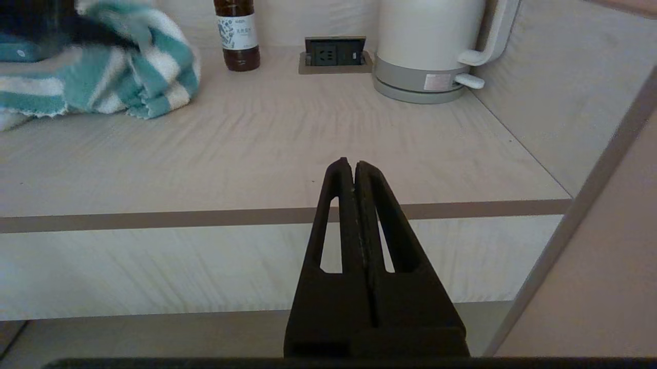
viewer distance to the point at 410,100 ... 44 cm
